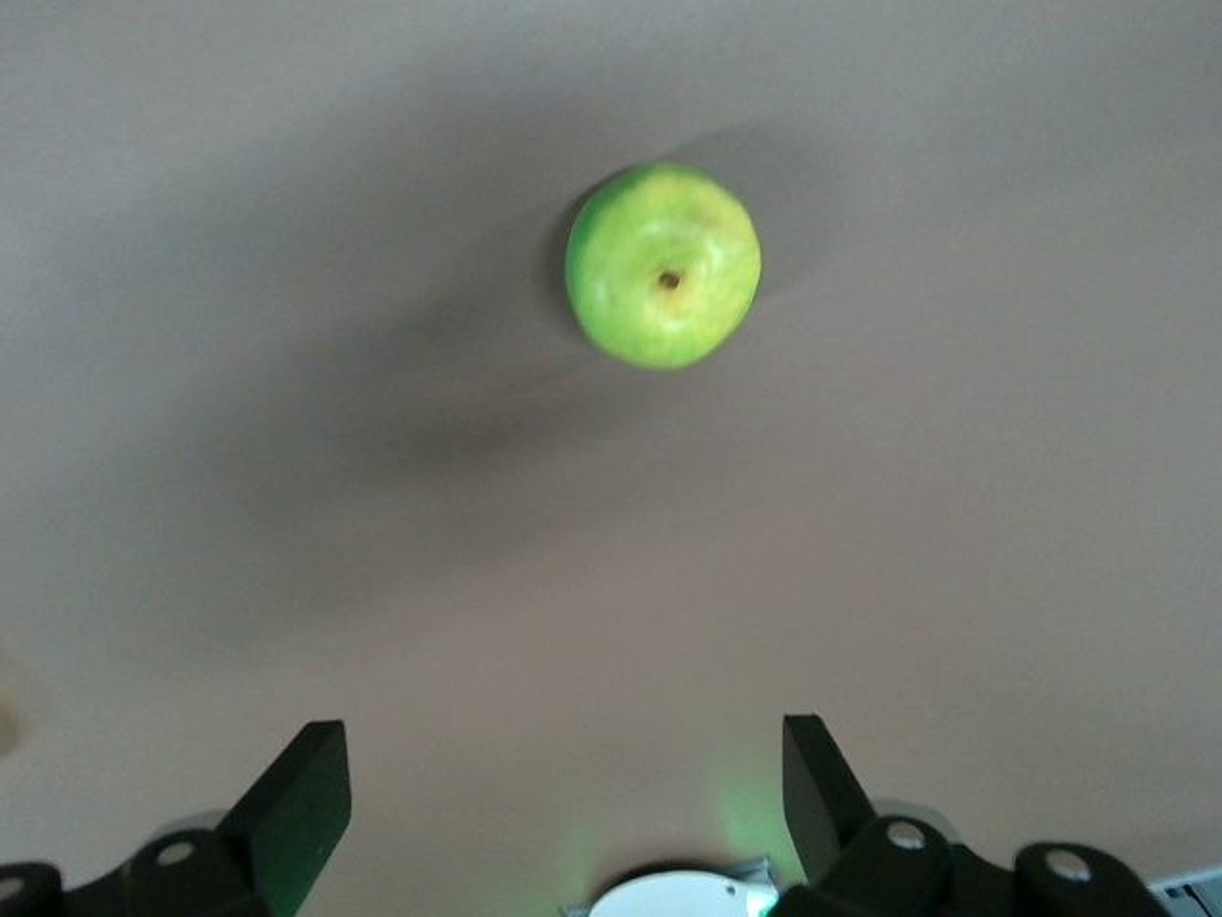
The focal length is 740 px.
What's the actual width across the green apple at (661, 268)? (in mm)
78
